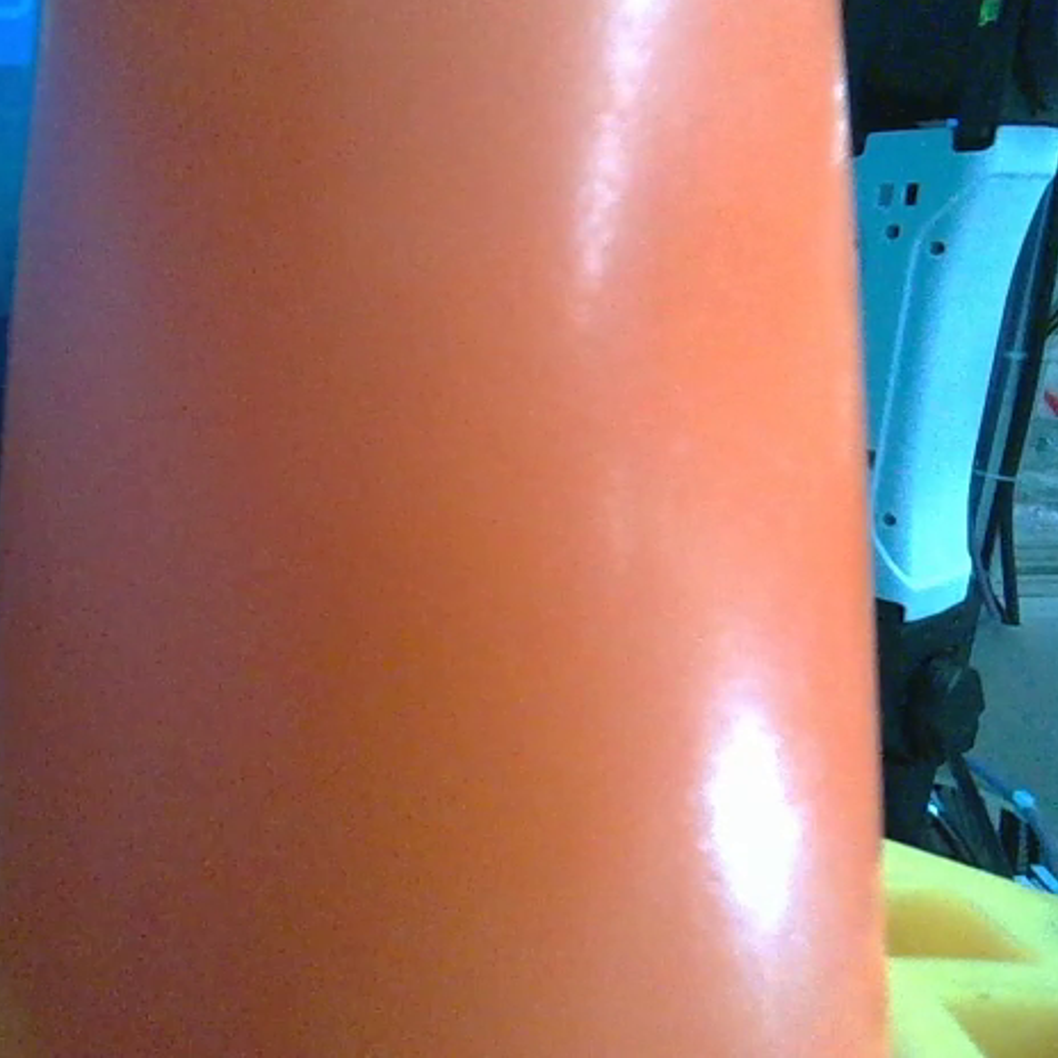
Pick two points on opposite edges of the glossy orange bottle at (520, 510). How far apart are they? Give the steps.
Real span ≈ 5.1 cm
Edge pixels: (1, 510), (863, 510)
Span in pixels = 863 − 1 = 862 px
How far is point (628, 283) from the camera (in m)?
0.046
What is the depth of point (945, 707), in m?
0.376
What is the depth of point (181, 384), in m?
0.046
